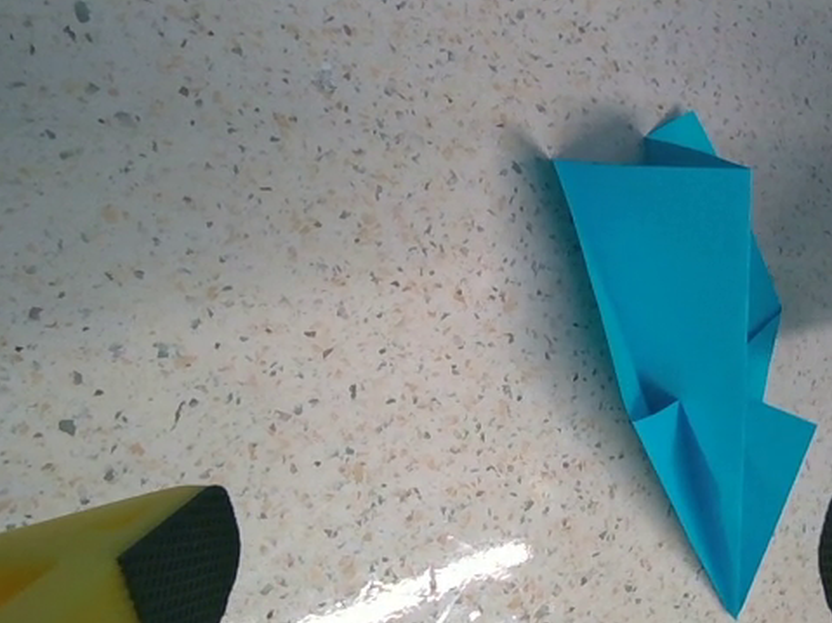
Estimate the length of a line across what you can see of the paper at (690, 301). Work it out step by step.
True span ≈ 17.7 cm
Endpoints: (644, 143), (764, 555)
Span in the image = √((764 − 644)² + (555 − 143)²) = 429 px
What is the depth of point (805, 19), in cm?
35.4
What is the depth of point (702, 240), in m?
0.227
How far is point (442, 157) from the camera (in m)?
0.228
